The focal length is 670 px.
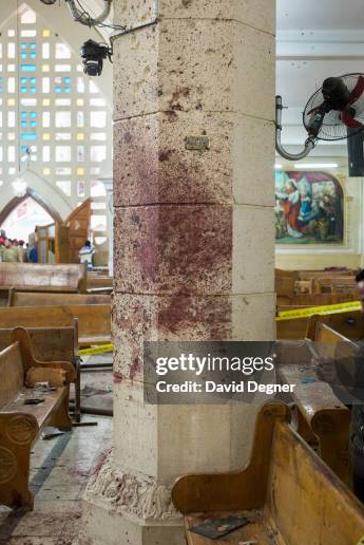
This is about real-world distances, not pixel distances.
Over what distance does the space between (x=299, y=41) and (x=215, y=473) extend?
831cm

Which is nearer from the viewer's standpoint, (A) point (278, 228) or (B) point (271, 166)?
(B) point (271, 166)

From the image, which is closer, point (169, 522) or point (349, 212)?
point (169, 522)

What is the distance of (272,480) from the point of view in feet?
10.2

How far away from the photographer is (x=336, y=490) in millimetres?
2272

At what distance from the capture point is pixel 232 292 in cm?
353

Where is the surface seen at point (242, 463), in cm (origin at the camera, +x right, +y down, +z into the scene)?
(32, 102, 357)

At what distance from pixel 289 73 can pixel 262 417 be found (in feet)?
32.7

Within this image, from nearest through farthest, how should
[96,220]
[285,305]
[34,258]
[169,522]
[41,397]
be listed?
[169,522]
[41,397]
[285,305]
[34,258]
[96,220]

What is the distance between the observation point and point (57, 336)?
21.1ft

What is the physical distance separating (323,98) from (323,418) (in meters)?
3.59

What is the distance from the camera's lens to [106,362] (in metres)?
9.71

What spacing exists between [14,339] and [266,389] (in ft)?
9.64

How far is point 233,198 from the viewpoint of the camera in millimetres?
3496

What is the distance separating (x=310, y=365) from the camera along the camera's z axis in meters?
5.78

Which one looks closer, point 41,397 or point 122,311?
point 122,311

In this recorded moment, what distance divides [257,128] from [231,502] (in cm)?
192

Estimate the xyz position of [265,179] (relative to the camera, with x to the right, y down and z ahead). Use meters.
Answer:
(0.46, -0.52, 3.67)

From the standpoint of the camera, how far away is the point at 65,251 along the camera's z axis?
20585 mm

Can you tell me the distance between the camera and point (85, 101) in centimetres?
2394

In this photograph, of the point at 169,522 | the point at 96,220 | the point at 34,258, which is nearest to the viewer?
the point at 169,522

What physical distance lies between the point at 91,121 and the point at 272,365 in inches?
843

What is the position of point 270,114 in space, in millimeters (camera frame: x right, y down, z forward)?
(491, -873, 3669)
